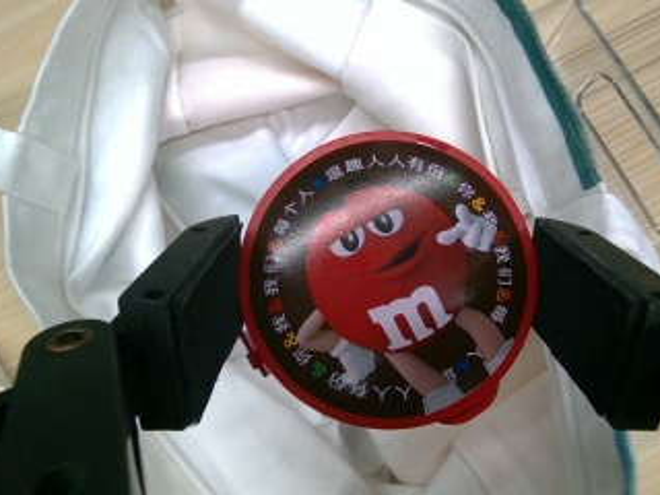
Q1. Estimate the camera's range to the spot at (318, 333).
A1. Maybe 96 millimetres.

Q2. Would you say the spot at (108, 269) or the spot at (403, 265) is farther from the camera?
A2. The spot at (108, 269) is the farther one.

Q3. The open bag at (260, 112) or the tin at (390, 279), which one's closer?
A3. It looks like the tin is nearer.

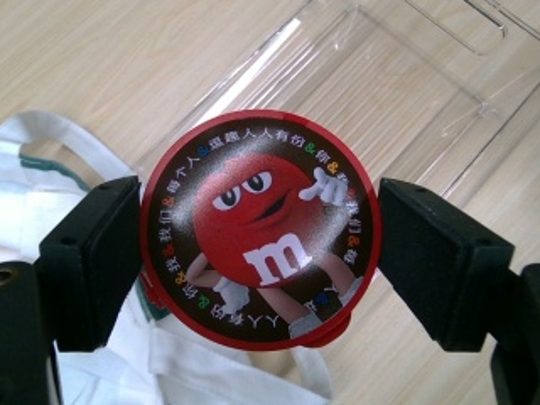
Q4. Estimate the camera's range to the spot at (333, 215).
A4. Maybe 99 millimetres.

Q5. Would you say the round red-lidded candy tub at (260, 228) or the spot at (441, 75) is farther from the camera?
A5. The spot at (441, 75) is the farther one.

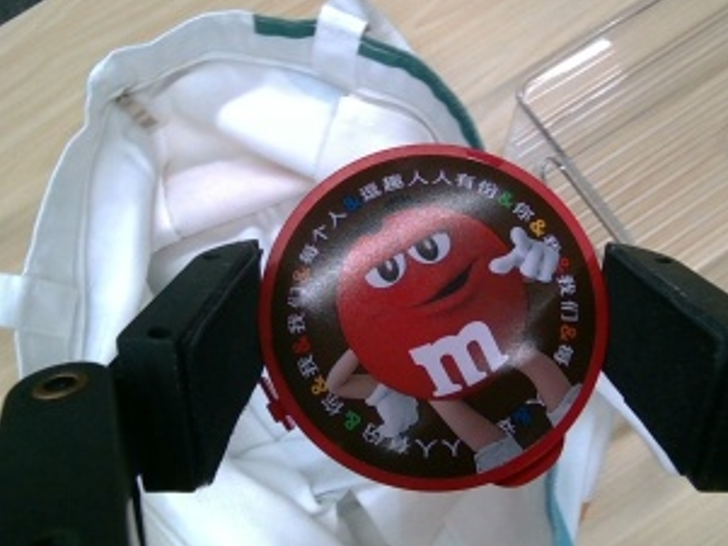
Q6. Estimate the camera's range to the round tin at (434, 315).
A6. Maybe 95 millimetres.

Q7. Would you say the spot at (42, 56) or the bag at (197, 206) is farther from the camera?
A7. The spot at (42, 56) is the farther one.

